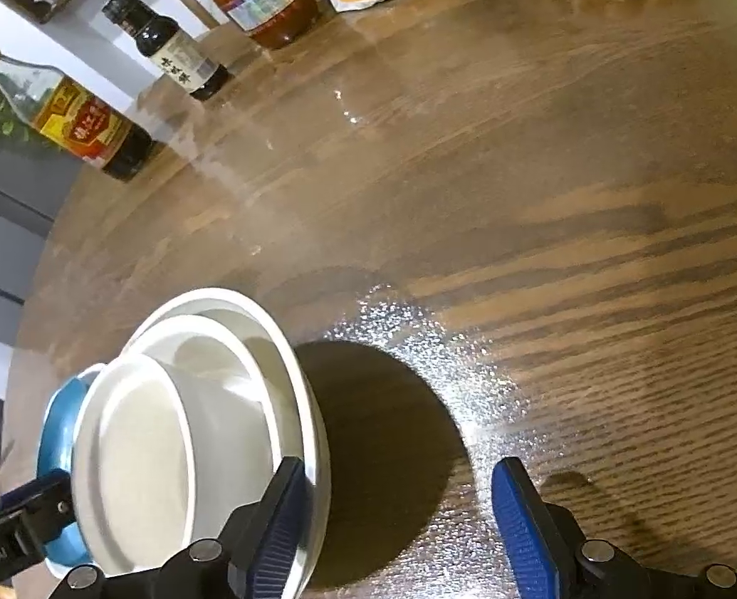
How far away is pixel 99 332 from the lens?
13.02 inches

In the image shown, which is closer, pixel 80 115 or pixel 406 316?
pixel 406 316

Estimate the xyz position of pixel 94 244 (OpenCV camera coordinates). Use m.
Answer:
(-0.309, -0.070, 0.424)

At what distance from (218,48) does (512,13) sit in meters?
0.394

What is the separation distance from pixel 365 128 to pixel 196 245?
0.455ft

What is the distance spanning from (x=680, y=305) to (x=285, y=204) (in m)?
0.210

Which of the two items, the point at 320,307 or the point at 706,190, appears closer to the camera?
the point at 706,190

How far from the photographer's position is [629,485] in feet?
0.371

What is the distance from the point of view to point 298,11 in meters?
0.335

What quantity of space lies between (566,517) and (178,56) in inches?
17.93

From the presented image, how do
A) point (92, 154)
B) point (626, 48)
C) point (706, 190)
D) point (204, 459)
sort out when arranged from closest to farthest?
point (204, 459) → point (706, 190) → point (626, 48) → point (92, 154)

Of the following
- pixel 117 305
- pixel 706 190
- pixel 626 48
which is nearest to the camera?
pixel 706 190

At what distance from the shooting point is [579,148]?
0.561 ft

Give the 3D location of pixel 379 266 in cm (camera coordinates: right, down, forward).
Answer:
(0.5, -1.5, 19.8)

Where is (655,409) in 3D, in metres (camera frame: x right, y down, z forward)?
(0.094, 0.034, 0.118)

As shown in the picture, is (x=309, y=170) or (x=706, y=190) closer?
(x=706, y=190)

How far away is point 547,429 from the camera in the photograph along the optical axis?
0.442ft

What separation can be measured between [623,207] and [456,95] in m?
0.116

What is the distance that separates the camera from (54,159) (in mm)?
1130

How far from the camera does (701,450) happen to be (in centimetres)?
10.5

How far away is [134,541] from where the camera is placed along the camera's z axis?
0.131 meters

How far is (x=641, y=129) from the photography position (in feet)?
0.522

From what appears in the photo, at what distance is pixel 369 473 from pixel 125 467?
0.324 ft
